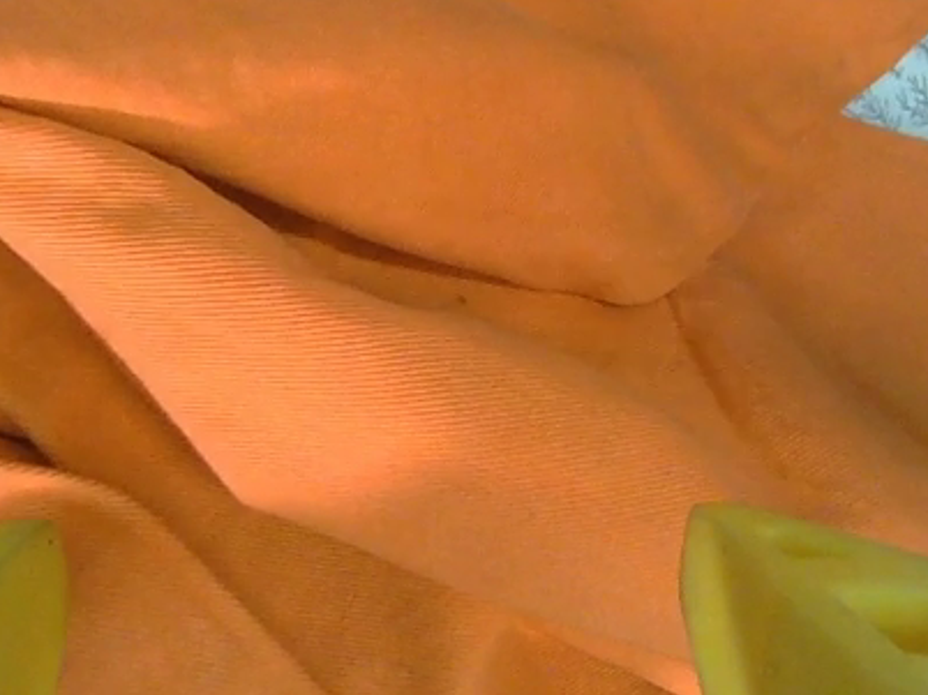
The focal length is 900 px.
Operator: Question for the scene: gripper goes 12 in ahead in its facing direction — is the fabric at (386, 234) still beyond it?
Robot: no
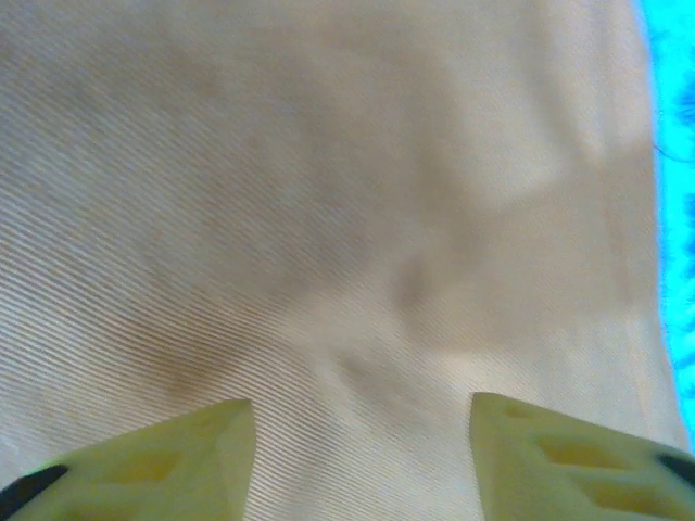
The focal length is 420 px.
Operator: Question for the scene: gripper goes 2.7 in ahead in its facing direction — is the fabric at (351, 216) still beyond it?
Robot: no
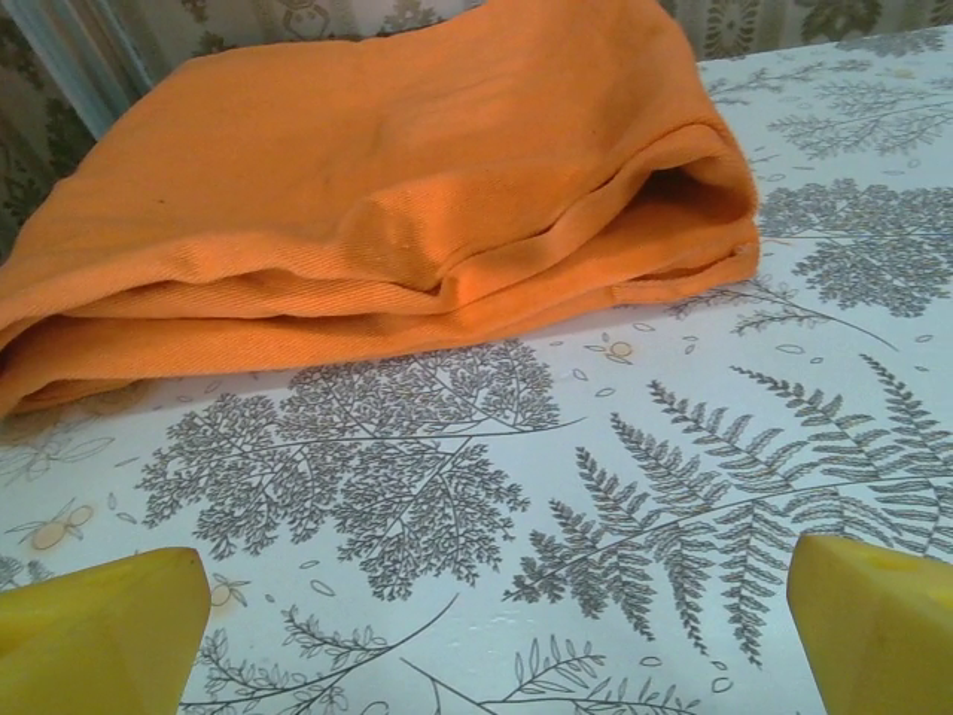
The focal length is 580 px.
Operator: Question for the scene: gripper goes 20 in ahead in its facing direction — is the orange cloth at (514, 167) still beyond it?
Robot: no
